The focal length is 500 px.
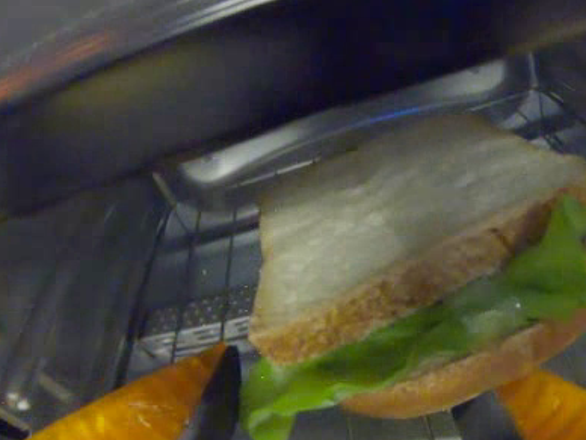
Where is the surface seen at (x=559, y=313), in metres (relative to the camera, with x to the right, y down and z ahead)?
(0.060, 0.026, 0.097)

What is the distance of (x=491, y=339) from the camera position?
10.1 cm

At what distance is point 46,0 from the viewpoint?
0.44m

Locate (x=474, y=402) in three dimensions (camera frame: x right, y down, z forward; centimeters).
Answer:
(4.7, 5.7, 11.5)

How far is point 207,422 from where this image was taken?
0.11 m

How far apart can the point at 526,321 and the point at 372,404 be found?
4.3cm

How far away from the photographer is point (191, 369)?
0.14 m

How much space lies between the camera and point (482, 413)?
0.11m

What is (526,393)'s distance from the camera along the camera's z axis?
0.355ft

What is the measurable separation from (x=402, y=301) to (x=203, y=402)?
60 mm

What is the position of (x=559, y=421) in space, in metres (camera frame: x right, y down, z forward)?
(0.061, 0.057, 0.094)

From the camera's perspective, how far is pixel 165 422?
109 mm

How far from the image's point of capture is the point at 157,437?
0.10 metres

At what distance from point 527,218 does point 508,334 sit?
0.100 ft

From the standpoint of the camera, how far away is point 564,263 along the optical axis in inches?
3.79
